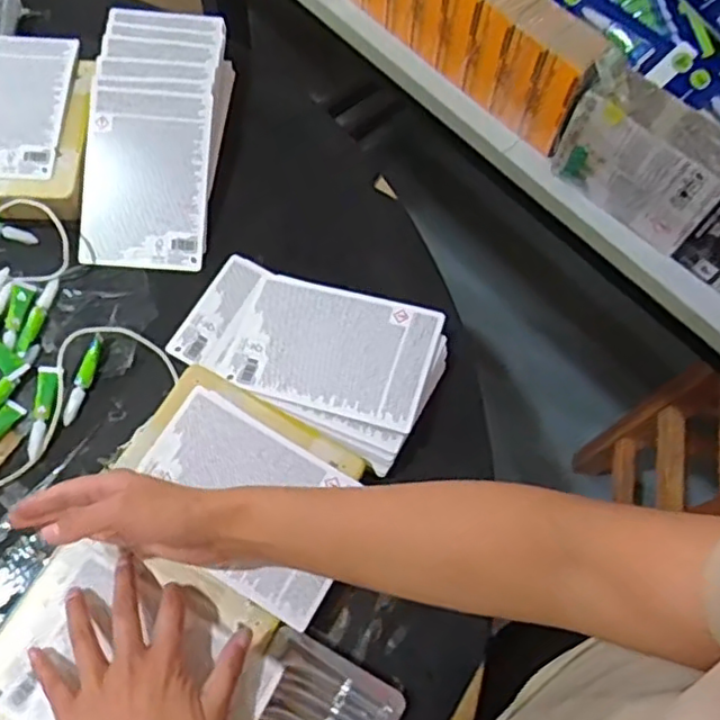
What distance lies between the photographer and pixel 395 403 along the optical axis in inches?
22.37

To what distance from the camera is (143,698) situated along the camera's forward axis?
1.364 feet

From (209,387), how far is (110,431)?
10.2cm

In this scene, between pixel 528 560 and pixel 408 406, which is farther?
pixel 408 406

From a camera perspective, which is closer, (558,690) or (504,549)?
(504,549)

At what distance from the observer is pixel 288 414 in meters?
0.57

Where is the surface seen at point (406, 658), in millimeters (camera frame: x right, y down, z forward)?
(35, 227, 536)

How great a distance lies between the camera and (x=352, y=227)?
2.179 ft

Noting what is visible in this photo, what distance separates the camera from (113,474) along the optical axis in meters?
0.46

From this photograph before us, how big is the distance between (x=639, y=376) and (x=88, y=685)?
1.14m

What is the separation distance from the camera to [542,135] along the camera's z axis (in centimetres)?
68.4

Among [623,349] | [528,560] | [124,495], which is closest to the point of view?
[528,560]

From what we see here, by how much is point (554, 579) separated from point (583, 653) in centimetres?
9.8

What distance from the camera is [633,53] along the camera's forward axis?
709 mm

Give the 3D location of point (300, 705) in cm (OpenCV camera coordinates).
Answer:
(-4.3, 24.8, 50.0)

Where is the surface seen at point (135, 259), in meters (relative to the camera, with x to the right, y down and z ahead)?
(-0.212, -0.095, 0.644)

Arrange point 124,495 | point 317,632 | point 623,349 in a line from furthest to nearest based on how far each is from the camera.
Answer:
point 623,349 → point 317,632 → point 124,495

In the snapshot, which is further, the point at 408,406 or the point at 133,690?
the point at 408,406

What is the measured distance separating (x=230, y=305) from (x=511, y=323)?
3.078 ft

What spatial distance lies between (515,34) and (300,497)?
1.506 feet

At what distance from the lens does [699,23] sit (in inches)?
28.21

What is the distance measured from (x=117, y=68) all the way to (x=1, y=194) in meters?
0.17

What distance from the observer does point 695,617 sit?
0.32m
